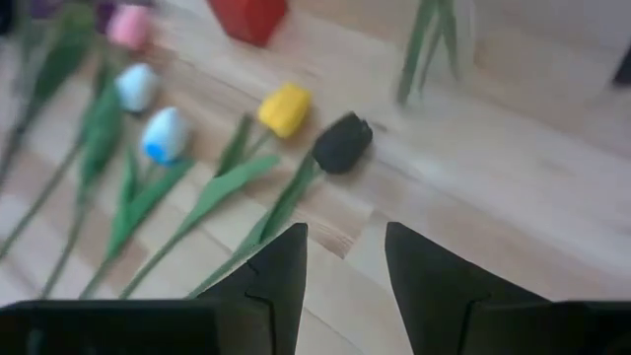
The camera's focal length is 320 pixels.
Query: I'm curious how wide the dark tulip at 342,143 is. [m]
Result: 0.031 meters
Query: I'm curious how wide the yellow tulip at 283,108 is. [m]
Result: 0.041 meters
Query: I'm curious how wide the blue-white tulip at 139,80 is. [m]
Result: 0.036 meters
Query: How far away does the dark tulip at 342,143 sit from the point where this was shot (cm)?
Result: 22.4 centimeters
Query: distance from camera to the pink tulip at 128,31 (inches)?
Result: 12.9 inches
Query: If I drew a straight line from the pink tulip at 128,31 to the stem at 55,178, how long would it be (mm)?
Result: 171 millimeters
